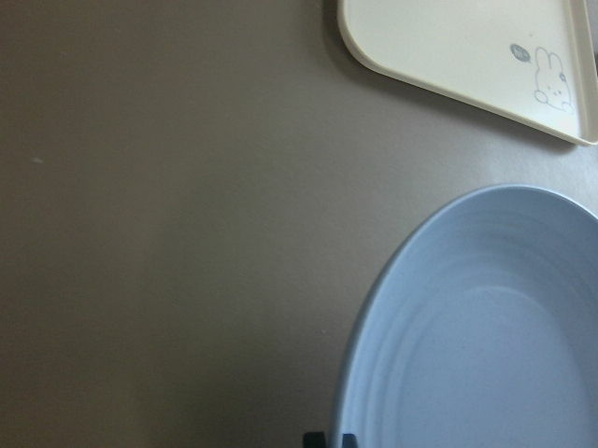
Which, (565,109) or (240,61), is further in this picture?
(565,109)

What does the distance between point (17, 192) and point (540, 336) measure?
0.247 meters

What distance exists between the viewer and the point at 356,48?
11.37 inches

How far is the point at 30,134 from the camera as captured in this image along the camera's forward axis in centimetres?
19.4

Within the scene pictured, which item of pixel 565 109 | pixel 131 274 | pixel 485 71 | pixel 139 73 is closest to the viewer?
pixel 131 274

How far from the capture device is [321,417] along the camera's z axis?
23.3cm

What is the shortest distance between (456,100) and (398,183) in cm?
10.2

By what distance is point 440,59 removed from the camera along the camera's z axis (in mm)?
341

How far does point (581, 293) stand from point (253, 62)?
0.217 m

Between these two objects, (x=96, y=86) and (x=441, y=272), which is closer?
(x=441, y=272)

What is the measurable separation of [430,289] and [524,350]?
2.41 inches

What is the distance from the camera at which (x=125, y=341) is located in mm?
194

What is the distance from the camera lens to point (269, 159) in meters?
0.251

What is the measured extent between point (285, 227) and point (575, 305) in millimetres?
153

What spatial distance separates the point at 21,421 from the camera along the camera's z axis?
0.170 meters

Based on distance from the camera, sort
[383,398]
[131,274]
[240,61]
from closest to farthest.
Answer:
[383,398]
[131,274]
[240,61]

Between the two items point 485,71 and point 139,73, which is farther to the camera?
point 485,71

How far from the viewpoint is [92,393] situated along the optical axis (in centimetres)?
18.4

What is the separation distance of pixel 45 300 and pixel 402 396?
15.3cm

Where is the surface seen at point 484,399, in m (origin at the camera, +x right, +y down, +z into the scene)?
(0.081, 0.075, 0.189)

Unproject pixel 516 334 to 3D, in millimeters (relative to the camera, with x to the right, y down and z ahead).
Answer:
(101, 50, 202)

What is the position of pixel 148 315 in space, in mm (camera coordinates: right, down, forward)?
(-70, 41, 201)

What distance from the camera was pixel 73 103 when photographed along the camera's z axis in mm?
205
